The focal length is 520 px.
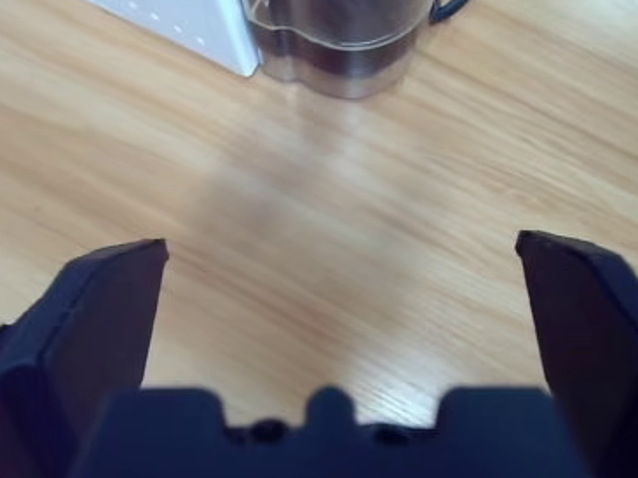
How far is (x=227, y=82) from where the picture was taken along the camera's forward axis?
260 millimetres

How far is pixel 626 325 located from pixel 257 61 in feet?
0.692

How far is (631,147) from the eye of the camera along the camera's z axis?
25.1cm

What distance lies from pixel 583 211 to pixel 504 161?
0.044 m

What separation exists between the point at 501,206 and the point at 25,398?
0.221 metres

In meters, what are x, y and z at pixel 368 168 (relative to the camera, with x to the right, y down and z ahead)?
(0.024, -0.034, 0.252)

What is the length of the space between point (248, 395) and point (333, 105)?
14.4 cm

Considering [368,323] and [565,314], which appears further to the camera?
[368,323]

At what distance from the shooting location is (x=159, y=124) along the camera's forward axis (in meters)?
0.257

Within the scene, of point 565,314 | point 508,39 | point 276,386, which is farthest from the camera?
point 508,39

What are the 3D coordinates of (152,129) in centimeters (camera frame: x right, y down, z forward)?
(-8.1, -5.3, 25.6)

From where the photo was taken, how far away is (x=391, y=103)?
0.842 feet

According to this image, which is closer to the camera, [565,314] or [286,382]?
[565,314]

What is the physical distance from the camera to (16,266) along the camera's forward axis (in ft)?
0.810

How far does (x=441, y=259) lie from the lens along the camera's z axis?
0.244 m

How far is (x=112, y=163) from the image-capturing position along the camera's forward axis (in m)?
0.254

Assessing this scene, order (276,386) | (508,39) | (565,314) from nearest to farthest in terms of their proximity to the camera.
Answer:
(565,314) → (276,386) → (508,39)

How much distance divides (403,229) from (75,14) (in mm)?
195

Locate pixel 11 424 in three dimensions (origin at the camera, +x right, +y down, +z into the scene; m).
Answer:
(-0.042, 0.026, 0.071)

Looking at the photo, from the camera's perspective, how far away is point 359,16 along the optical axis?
191 millimetres

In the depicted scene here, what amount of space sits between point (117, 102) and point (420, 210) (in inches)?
6.17

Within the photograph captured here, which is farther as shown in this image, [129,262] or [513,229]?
[513,229]

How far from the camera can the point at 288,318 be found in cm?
24.1
